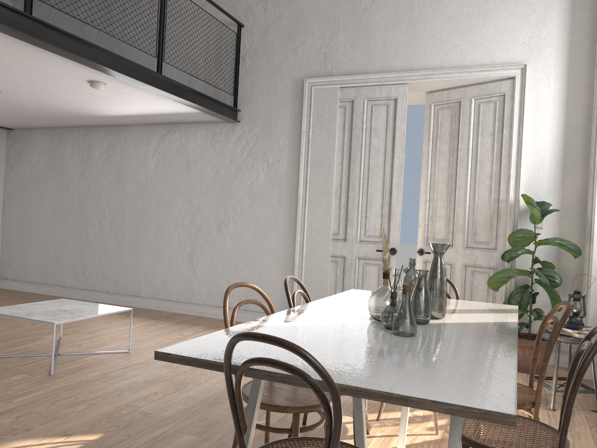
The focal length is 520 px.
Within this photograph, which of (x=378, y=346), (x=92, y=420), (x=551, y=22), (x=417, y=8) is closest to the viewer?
(x=378, y=346)

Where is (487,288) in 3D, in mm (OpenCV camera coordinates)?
(1948, 618, 5324)

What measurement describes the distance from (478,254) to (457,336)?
3.42 meters

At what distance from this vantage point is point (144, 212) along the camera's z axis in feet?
22.8

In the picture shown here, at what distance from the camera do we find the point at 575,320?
3.76 metres

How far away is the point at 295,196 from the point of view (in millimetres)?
6091

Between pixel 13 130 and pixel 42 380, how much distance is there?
18.4ft

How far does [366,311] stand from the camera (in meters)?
2.73

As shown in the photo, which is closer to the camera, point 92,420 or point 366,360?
point 366,360

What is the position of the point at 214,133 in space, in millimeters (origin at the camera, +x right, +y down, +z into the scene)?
(-1067, -1197, 6548)

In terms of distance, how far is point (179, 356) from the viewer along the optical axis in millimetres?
1662

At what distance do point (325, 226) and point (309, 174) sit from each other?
644 millimetres

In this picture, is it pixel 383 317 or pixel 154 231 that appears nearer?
pixel 383 317

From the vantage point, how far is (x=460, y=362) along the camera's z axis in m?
1.76

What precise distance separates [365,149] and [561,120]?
197 cm

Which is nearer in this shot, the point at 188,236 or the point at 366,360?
the point at 366,360

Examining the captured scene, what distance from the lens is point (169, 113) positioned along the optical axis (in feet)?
20.1

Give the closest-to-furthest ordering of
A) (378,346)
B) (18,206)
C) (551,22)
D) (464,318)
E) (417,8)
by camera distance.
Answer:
(378,346) → (464,318) → (551,22) → (417,8) → (18,206)

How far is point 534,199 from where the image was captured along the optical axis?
5.08 m

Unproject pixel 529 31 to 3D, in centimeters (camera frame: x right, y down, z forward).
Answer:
(229, -196, 513)

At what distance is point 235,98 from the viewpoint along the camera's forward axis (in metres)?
6.30

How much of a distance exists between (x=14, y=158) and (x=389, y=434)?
7296 mm

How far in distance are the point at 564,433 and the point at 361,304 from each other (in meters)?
1.32
